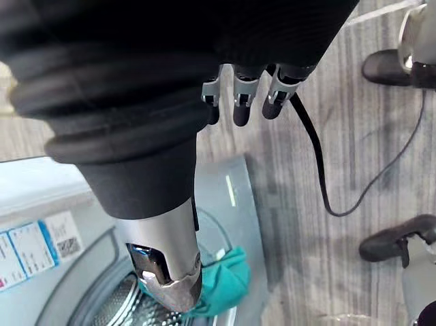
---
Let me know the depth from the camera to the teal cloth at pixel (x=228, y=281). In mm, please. 490
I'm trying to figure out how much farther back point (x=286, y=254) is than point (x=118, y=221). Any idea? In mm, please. 591
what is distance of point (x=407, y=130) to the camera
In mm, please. 439
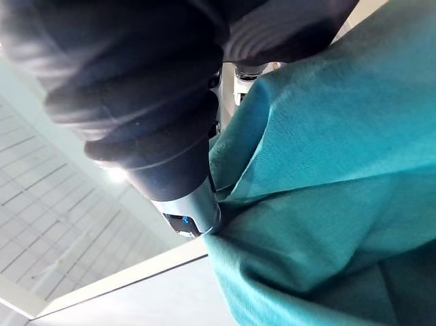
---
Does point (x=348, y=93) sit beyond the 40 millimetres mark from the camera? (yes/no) Yes
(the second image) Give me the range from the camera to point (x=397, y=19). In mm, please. 73
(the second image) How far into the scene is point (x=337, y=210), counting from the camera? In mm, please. 81
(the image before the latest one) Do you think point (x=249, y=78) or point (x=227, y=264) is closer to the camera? point (x=249, y=78)
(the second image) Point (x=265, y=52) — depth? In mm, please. 88
